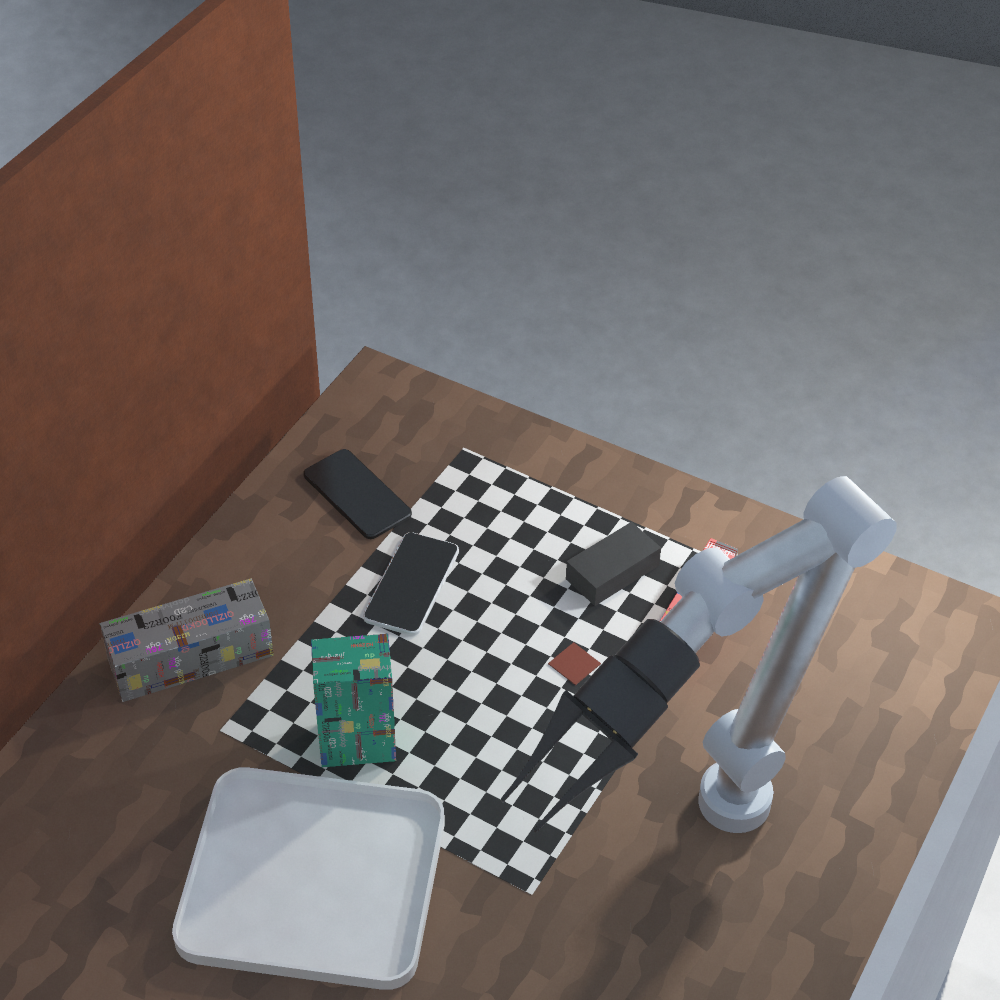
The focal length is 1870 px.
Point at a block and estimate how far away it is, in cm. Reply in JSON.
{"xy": [613, 563], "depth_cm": 235.7}
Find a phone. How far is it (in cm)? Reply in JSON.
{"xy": [411, 584], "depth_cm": 236.4}
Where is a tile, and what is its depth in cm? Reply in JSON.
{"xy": [574, 663], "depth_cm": 228.9}
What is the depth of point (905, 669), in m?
2.293
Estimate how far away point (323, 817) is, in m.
2.133
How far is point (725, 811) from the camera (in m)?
2.108
